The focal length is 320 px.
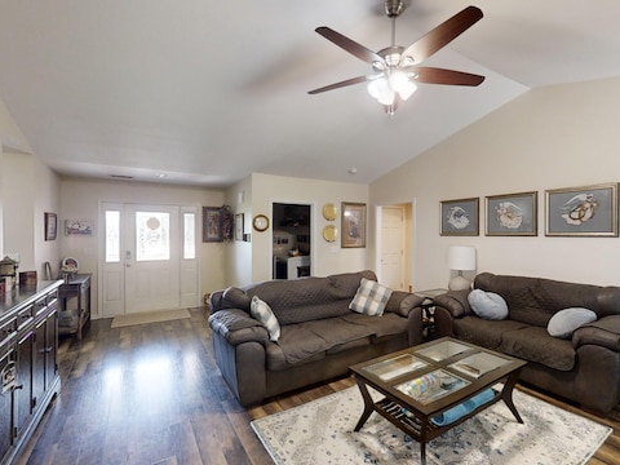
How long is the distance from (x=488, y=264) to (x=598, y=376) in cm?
192

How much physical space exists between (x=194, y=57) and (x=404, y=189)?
3836 mm

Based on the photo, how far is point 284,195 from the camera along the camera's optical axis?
5.37 meters

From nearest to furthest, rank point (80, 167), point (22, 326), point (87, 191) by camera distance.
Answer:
point (22, 326)
point (80, 167)
point (87, 191)

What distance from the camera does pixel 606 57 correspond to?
256 cm

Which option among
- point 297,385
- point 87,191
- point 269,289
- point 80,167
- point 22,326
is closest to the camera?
point 22,326

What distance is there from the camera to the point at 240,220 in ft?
18.5

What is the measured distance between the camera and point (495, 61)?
2.95 m

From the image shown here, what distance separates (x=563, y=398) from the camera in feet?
8.70

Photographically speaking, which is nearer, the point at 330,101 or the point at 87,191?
the point at 330,101

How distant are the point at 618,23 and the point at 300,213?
5.45m

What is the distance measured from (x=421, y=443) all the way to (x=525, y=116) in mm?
3781

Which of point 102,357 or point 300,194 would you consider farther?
point 300,194

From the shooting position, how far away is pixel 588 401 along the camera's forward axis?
2.40m

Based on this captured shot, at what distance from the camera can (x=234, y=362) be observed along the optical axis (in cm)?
264

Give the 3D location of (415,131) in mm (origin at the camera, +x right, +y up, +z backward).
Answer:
(1496, 1431, -4384)

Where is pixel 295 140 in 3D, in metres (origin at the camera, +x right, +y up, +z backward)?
(-0.18, 1.22, -4.19)

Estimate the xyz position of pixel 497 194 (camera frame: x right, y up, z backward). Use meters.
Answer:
(2.47, 0.50, -4.02)

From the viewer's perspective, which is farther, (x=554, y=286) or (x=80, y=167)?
(x=80, y=167)

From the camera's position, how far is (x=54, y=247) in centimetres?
493

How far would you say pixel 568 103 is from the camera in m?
3.30

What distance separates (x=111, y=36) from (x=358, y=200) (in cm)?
455

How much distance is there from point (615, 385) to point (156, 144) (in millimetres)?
4992
